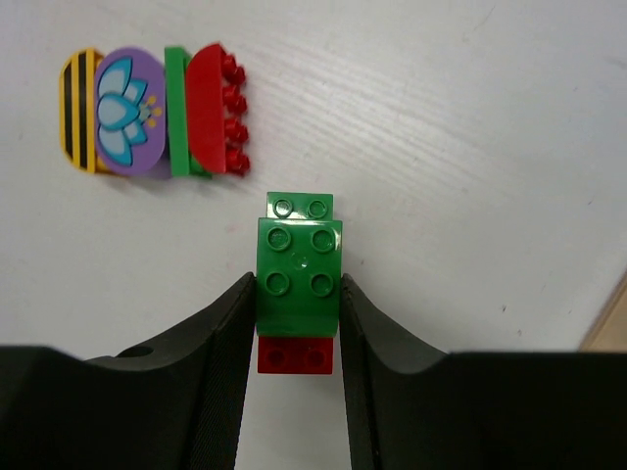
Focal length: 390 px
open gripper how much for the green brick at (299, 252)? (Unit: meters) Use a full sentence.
From the image, the width of the green brick at (299, 252) is estimated at 0.031 metres.
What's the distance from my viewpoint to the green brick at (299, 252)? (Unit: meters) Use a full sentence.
The green brick at (299, 252) lies at roughly 0.145 metres from the camera.
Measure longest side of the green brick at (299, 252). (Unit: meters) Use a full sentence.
The estimate for the length of the green brick at (299, 252) is 0.045 metres.
